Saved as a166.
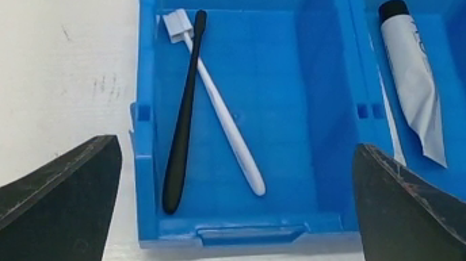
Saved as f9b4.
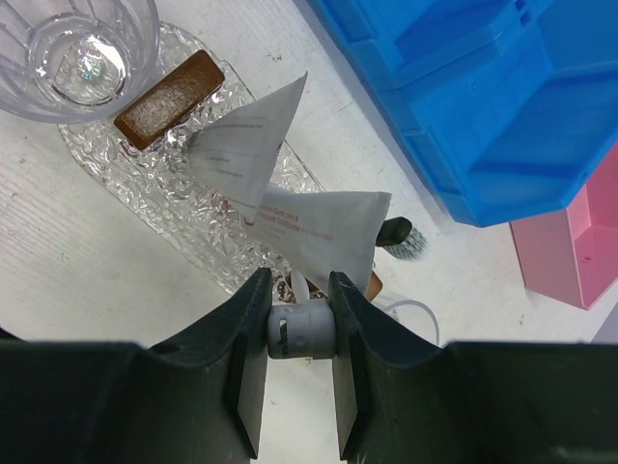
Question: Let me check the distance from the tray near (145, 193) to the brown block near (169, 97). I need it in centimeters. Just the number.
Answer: 9.9

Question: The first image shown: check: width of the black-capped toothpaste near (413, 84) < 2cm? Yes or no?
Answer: no

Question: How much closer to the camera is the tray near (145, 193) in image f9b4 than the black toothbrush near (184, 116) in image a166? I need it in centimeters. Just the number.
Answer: 16.3

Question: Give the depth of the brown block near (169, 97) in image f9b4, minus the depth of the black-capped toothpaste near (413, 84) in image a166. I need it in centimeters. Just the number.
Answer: -27.0

